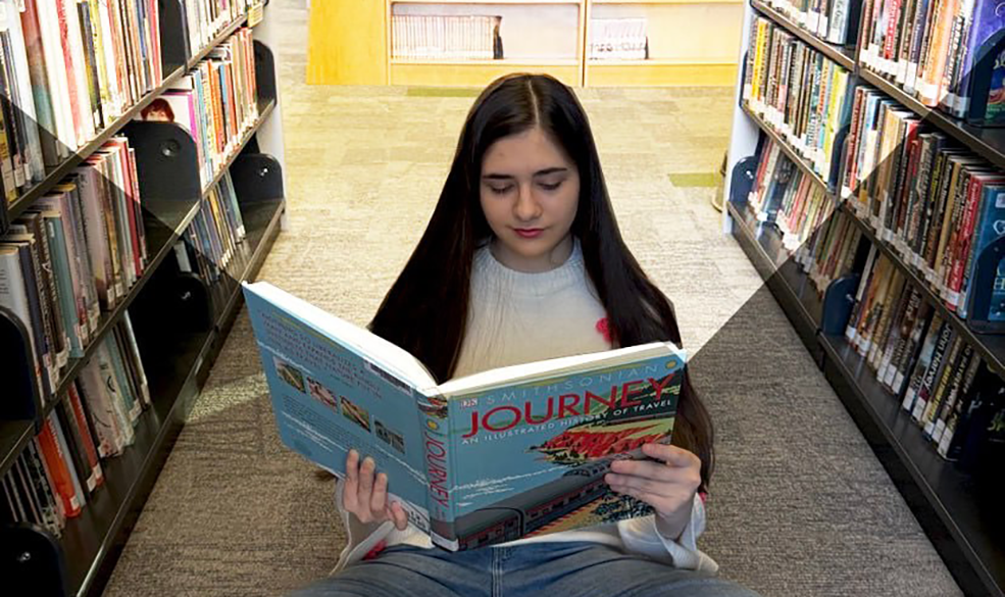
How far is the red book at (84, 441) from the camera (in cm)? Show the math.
Edges: (71, 383), (97, 487)
Actual size ≈ 18.9 cm
Size in pixels = √((97 - 71)² + (487 - 383)²) = 107 px
Focal length ≈ 1130 px
Depth = focal length · actual size / size in pixels = 1130 · 18.9 / 107 = 199.6 cm
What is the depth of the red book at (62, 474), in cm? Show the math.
Edges: (41, 425), (76, 516)
Actual size ≈ 15.9 cm
Size in pixels = √((76 - 41)² + (516 - 425)²) = 97 px
Depth = focal length · actual size / size in pixels = 1130 · 15.9 / 97 = 185.2 cm
